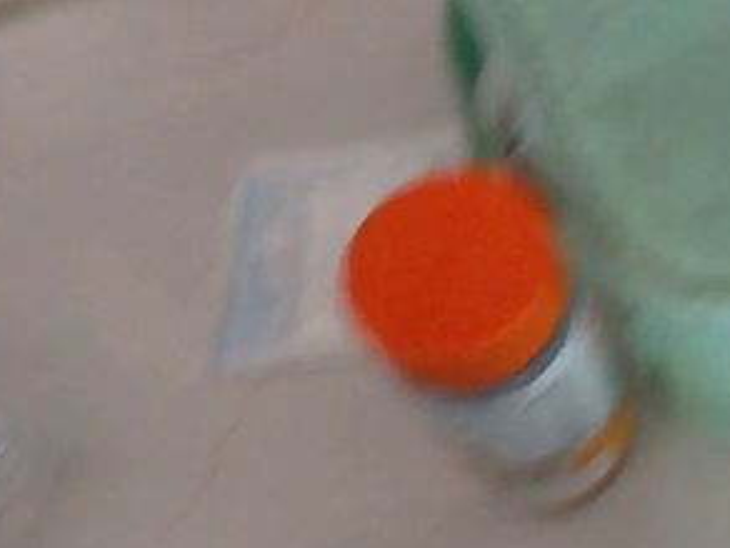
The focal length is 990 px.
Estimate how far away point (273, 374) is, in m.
0.361
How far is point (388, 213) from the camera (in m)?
0.235
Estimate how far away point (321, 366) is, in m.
0.356
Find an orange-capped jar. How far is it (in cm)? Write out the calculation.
Pixel: (463, 296)
Endpoints: (410, 386), (583, 299)
Size in pixels = √((583 − 410)² + (386 − 299)²) = 194 px
True size ≈ 4.5 cm
Distance from the camera = focal length × true size / size in pixels = 990 × 4.5 / 194 = 23.0 cm
